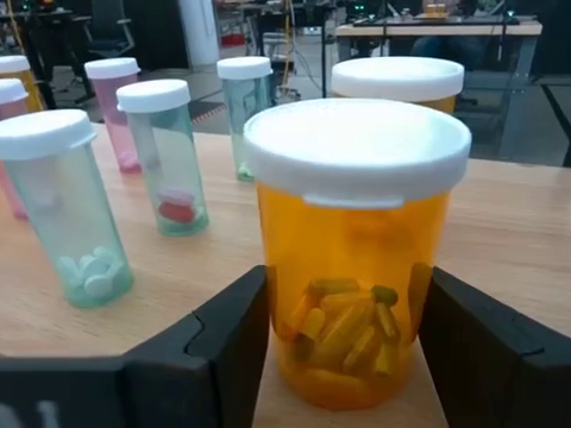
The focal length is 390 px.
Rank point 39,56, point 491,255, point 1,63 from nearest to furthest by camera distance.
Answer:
point 491,255 < point 1,63 < point 39,56

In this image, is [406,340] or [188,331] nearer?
[188,331]

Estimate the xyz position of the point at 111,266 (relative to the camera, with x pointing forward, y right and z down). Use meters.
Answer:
(0.138, -0.061, 0.019)

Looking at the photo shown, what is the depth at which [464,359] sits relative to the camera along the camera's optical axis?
7.3 cm

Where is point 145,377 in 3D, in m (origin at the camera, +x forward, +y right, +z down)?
(0.040, -0.014, 0.017)

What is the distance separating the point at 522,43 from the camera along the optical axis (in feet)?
9.940

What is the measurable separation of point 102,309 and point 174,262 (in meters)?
0.031

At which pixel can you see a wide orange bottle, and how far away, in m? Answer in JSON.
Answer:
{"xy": [352, 274], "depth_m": 0.080}

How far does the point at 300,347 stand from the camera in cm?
9.2

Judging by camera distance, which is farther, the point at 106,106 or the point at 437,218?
the point at 106,106

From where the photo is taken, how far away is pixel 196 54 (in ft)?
17.912

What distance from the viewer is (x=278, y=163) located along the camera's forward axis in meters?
0.072

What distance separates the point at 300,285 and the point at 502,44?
3.750 metres

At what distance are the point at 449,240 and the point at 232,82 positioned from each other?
0.406 feet

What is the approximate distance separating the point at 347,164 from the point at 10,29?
5226 millimetres

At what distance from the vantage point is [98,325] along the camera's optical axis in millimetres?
129

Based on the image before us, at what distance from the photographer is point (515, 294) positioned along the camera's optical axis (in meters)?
0.125

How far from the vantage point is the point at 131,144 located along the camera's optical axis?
23.6 cm
